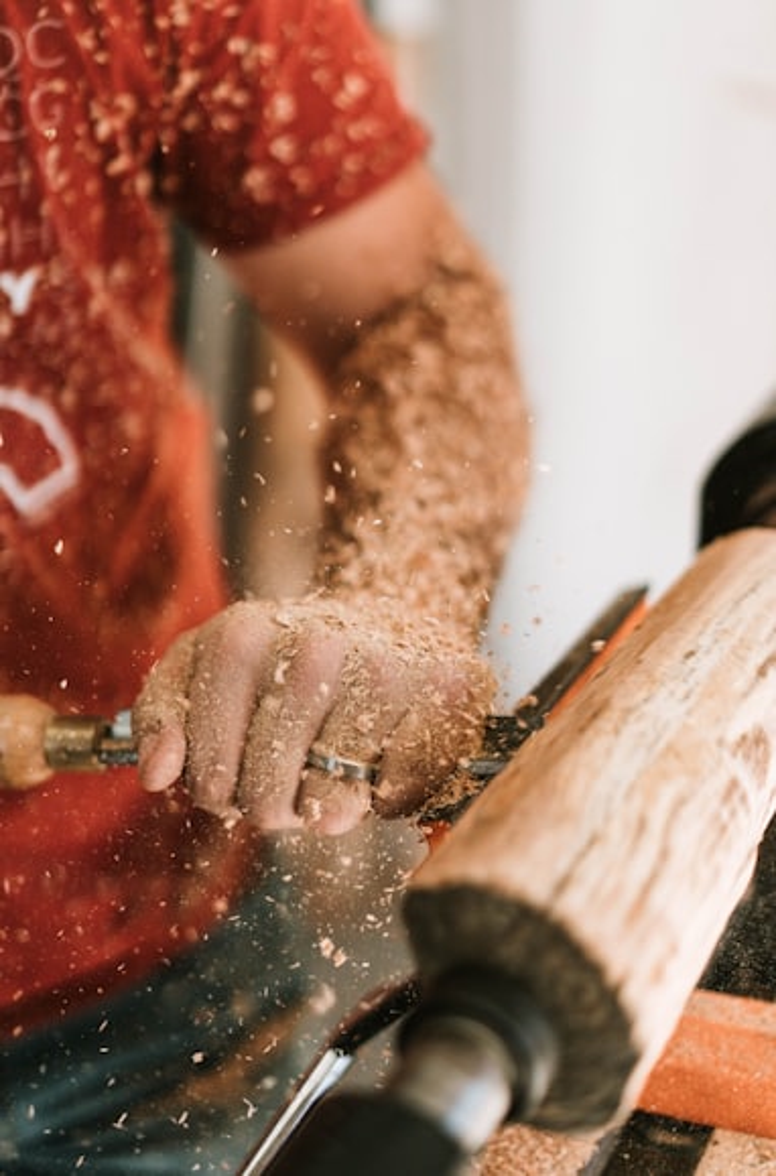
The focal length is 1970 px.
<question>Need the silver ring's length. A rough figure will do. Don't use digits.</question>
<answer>Twenty-one millimetres.</answer>
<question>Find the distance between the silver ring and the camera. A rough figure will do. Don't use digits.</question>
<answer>Five hundred seventy-one millimetres.</answer>
